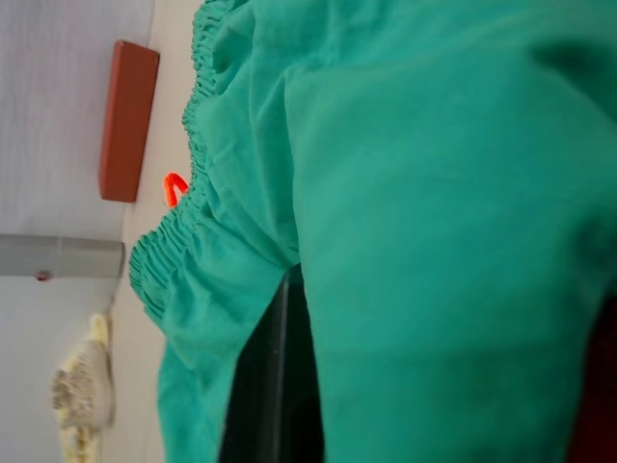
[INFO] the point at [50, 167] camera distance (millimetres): 647
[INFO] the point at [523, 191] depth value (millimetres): 69
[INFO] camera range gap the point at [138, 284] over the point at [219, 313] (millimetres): 31
